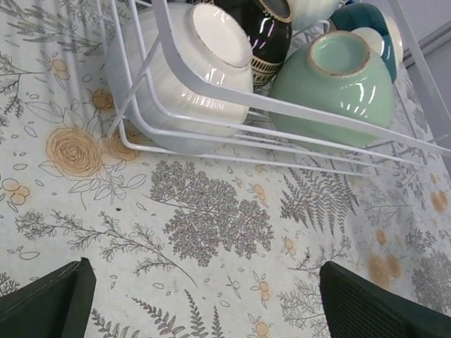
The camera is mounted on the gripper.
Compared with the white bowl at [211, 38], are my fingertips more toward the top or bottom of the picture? The fingertips are nearer the bottom of the picture than the white bowl at [211, 38].
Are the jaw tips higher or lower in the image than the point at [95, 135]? In the image, the jaw tips appear lower than the point at [95, 135].
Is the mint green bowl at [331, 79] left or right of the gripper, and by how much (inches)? Probably 4.1 inches to the right.
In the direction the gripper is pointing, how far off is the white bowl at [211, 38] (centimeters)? Something like 17.6 centimeters.
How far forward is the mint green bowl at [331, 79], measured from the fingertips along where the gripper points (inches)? 8.5 inches more.
